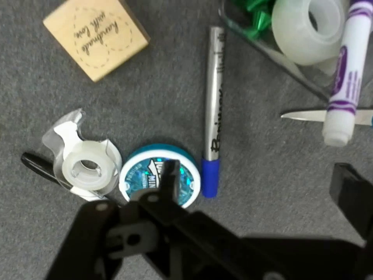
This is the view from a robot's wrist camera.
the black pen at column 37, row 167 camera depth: 27.9 cm
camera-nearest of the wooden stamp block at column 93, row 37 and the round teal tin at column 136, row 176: The wooden stamp block
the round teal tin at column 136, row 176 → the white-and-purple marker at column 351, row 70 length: 19.9 cm
